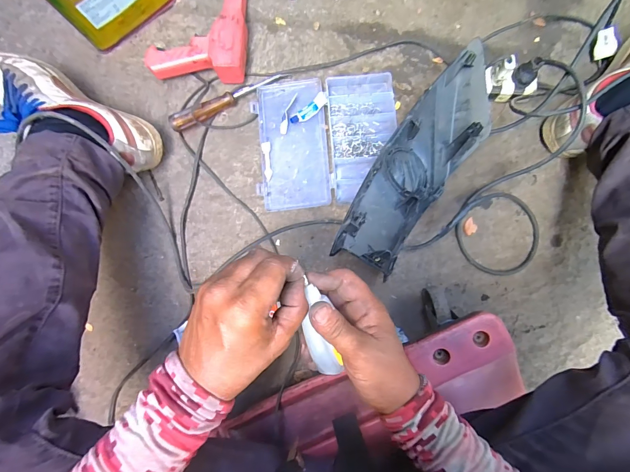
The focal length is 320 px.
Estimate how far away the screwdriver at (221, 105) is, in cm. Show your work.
Edge pixels: (170, 126), (288, 76)
Physical size across the view ≈ 20.8 cm
Size in pixels = √((288 − 170)² + (126 − 76)²) = 128 px
Depth = focal length × physical size ÷ size in pixels = 320 × 20.8 ÷ 128 = 52.0 cm
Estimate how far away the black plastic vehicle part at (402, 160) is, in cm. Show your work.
Edge pixels: (480, 40), (329, 255)
Physical size across the view ≈ 39.6 cm
Size in pixels = √((480 − 329)² + (255 − 40)²) = 263 px
Depth = focal length × physical size ÷ size in pixels = 320 × 39.6 ÷ 263 = 48.2 cm
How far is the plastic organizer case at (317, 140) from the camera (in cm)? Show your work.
Edge pixels: (251, 108), (395, 108)
Physical size across the view ≈ 23.0 cm
Size in pixels = 395 − 251 = 144 px
Depth = focal length × physical size ÷ size in pixels = 320 × 23.0 ÷ 144 = 51.1 cm
